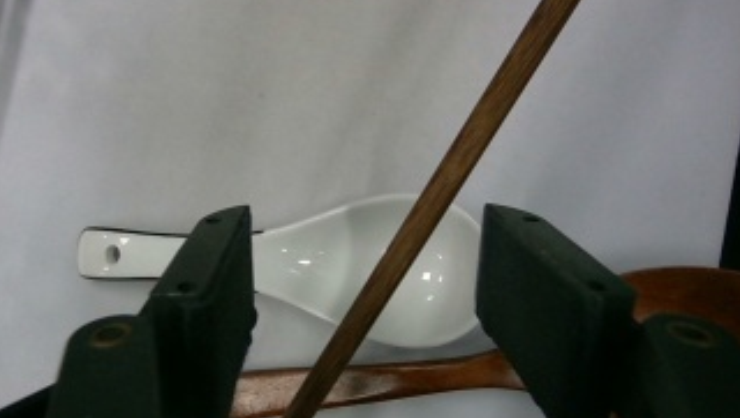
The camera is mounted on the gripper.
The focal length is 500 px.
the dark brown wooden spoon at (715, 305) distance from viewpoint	13.7 centimeters
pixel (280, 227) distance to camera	16.0 centimeters
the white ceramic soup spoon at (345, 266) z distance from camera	15.1 centimeters
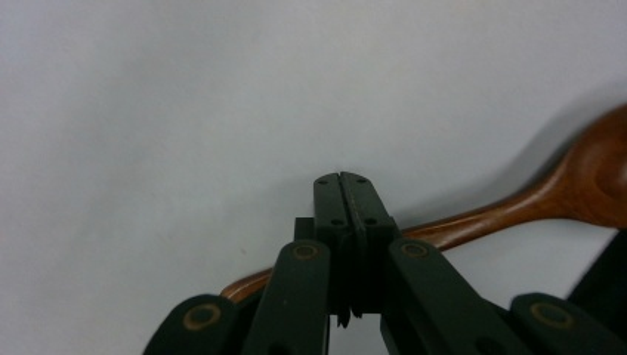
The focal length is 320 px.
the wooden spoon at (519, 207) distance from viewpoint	11.1 centimeters
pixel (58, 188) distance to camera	10.7 centimeters
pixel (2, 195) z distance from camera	10.6 centimeters
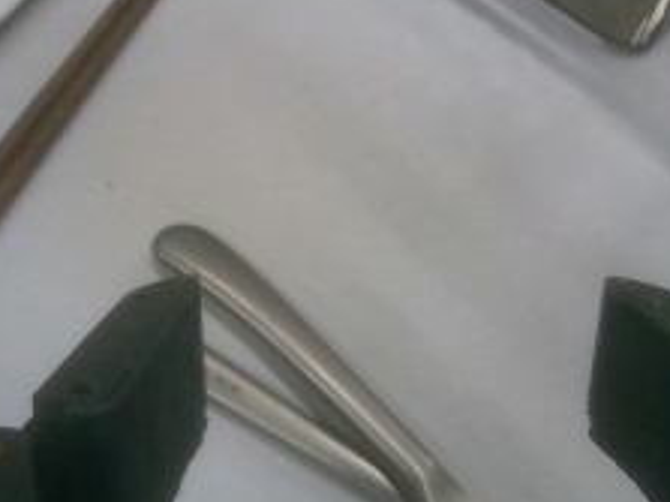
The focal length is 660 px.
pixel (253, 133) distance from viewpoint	22.7 centimeters
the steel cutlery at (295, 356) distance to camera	18.5 centimeters
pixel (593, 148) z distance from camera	22.3 centimeters
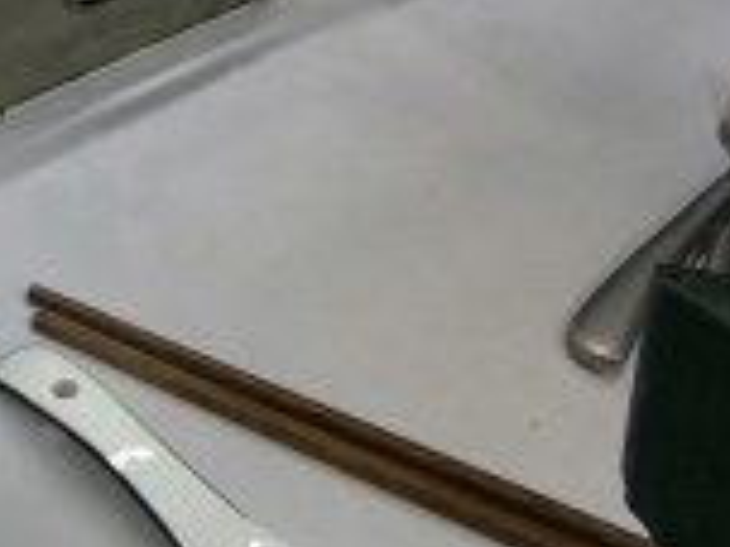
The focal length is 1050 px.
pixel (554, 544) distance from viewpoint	26.6 centimeters
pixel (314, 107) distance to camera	35.1 centimeters
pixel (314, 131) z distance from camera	34.2 centimeters
